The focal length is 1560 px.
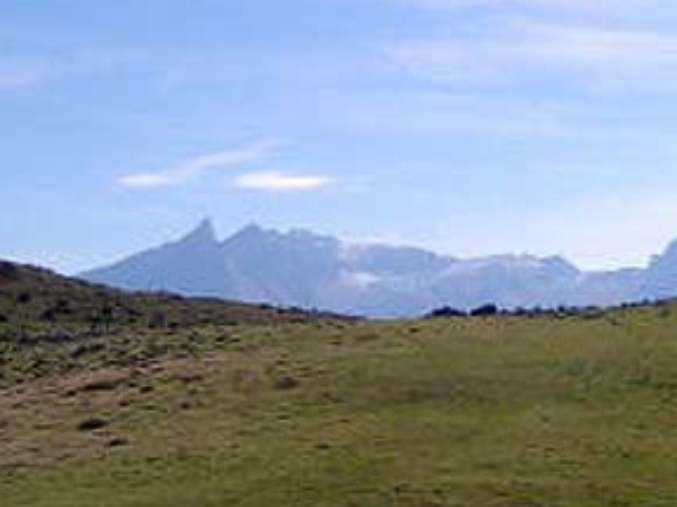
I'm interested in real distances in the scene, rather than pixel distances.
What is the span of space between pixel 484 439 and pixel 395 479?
8.15 meters

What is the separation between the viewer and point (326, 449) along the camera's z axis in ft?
233

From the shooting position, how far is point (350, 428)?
74.9 meters

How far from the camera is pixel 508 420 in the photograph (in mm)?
75825

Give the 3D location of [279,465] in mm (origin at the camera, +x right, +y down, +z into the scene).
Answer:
(-2556, 9315, 68696)

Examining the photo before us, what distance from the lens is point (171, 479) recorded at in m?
67.6

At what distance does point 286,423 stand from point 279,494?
12821mm

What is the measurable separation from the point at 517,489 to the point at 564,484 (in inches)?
88.2

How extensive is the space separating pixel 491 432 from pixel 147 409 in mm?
18618

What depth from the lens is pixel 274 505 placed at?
62.5m

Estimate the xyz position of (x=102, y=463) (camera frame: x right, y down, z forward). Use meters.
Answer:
(-10.51, 9.45, 71.23)

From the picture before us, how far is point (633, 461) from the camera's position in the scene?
68308 mm

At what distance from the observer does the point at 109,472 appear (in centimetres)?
6953

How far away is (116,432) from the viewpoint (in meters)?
76.9

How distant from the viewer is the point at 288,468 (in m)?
68.2

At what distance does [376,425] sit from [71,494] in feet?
51.5

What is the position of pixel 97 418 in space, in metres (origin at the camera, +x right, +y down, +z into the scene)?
(-12.03, 8.36, 80.04)
